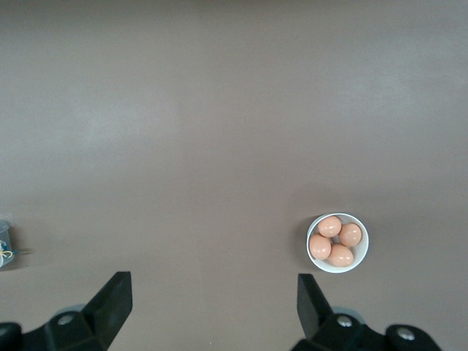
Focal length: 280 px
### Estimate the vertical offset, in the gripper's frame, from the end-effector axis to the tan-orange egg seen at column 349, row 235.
Down: 95 mm

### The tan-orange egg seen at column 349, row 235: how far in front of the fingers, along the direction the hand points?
360 mm

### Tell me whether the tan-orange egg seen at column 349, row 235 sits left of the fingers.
No

